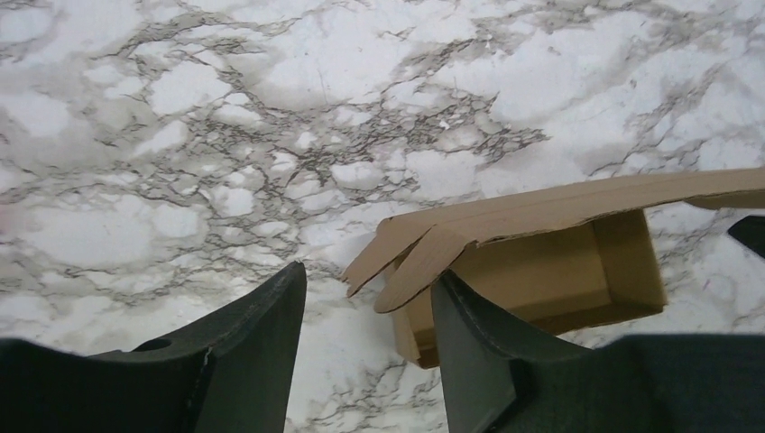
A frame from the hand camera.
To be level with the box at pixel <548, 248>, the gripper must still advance 0.099 m.
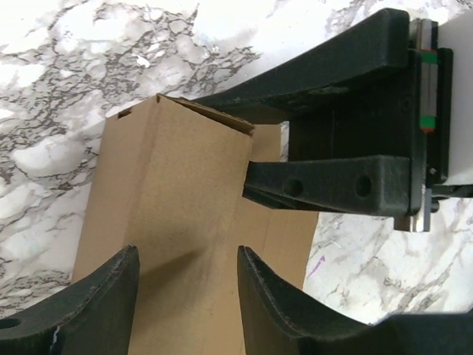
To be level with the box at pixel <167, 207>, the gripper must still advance 0.018 m.
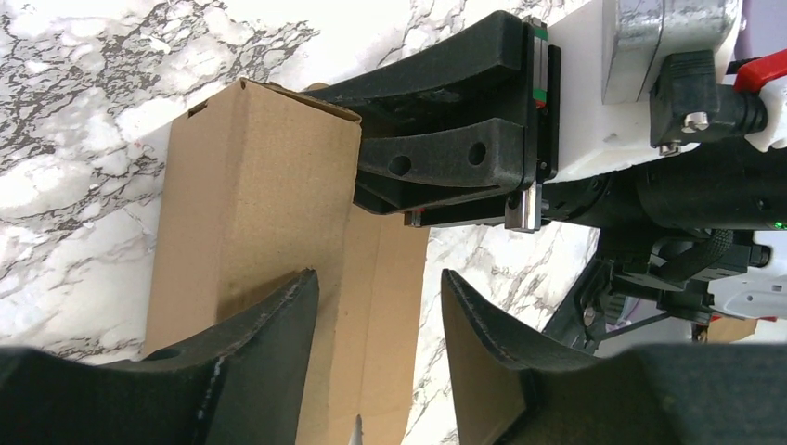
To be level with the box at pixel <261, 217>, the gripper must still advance 0.010 m.
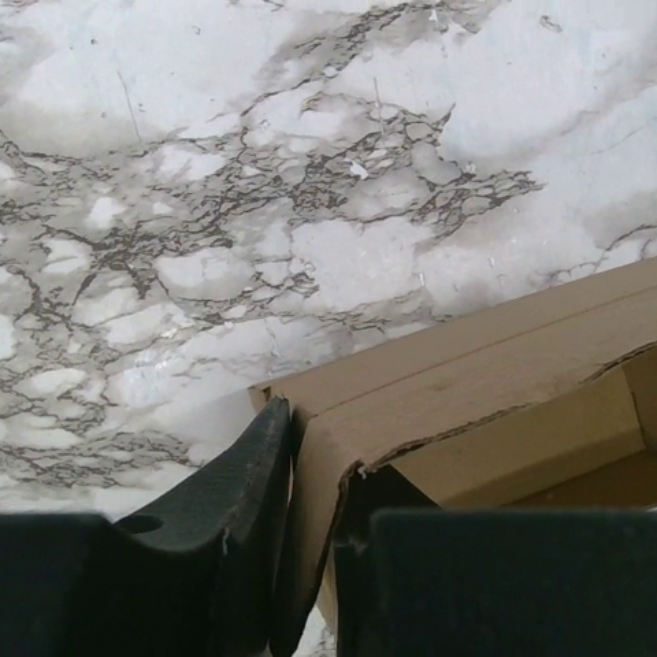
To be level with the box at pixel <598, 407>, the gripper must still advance 0.070 m.
